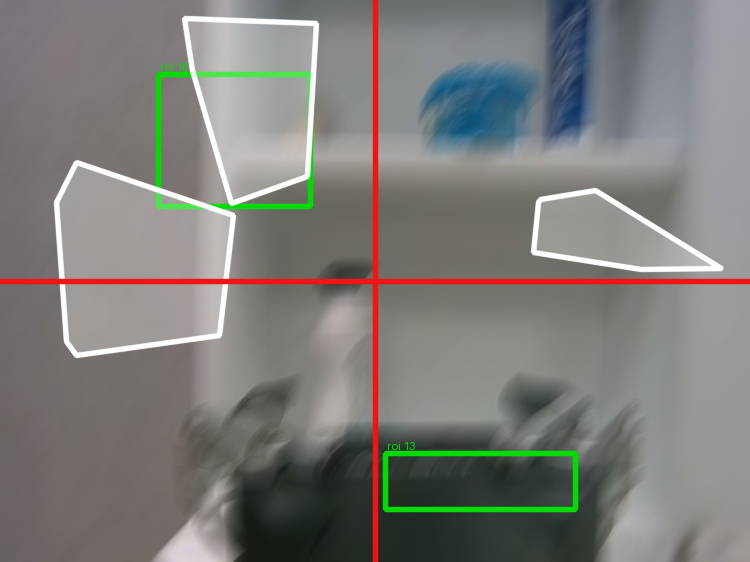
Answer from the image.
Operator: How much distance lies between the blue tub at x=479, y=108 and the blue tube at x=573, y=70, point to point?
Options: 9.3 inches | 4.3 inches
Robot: 4.3 inches
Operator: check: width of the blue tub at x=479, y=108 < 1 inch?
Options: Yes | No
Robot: No
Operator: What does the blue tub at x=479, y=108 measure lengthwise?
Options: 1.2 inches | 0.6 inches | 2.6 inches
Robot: 2.6 inches
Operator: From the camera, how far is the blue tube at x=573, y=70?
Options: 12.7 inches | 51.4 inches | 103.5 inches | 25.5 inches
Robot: 12.7 inches
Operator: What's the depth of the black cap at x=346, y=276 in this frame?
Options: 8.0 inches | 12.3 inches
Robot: 12.3 inches
